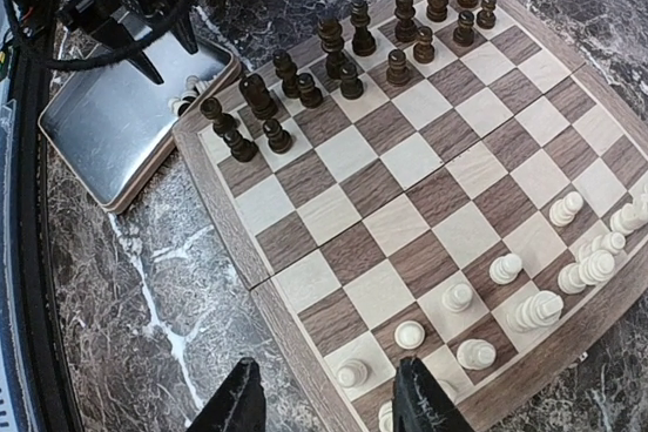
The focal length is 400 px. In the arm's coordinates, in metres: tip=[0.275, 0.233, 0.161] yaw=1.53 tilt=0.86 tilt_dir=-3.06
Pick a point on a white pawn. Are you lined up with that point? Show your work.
White pawn: pixel (564, 211)
Going straight down, the gripper lands at: (361, 353)
Error right in the image ≈ 0.119 m
Error up in the image ≈ 0.068 m
Image right, in the arm's axes = (cos(yaw), sin(yaw)) = (cos(1.53), sin(1.53)) = (0.041, 0.999)
Image up, in the arm's axes = (-sin(yaw), cos(yaw)) = (-0.999, 0.041)
Move = error right * image right + error up * image up = 0.119 * (0.041, 0.999) + 0.068 * (-0.999, 0.041) = (-0.063, 0.122) m
New position = tip + move = (0.275, 0.233) + (-0.063, 0.122) = (0.212, 0.355) m
Length of the move = sqrt((-0.063)^2 + 0.122^2) = 0.137 m
Lined up (within 0.02 m)? 0.137 >= 0.02, so no
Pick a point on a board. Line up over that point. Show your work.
Board: pixel (412, 183)
Going straight down, the gripper lands at: (361, 353)
Error right in the image ≈ 0.034 m
Error up in the image ≈ 0.098 m
Image right, in the arm's axes = (cos(yaw), sin(yaw)) = (cos(1.53), sin(1.53)) = (0.041, 0.999)
Image up, in the arm's axes = (-sin(yaw), cos(yaw)) = (-0.999, 0.041)
Move = error right * image right + error up * image up = 0.034 * (0.041, 0.999) + 0.098 * (-0.999, 0.041) = (-0.097, 0.038) m
New position = tip + move = (0.275, 0.233) + (-0.097, 0.038) = (0.178, 0.271) m
Length of the move = sqrt((-0.097)^2 + 0.038^2) = 0.104 m
Lined up already (within 0.02 m)? 0.104 >= 0.02, so no
